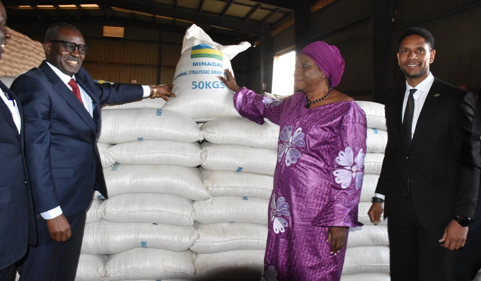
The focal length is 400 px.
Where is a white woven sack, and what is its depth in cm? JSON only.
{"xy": [135, 237], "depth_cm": 207.3}
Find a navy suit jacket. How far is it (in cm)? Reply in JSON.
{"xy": [64, 136], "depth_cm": 167.7}
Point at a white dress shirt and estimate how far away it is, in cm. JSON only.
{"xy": [89, 109], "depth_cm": 183.6}
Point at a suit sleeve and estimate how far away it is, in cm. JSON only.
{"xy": [37, 141], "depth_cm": 153.7}
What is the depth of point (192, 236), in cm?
211.8
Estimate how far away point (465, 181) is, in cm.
160.0
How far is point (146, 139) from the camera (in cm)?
220.9
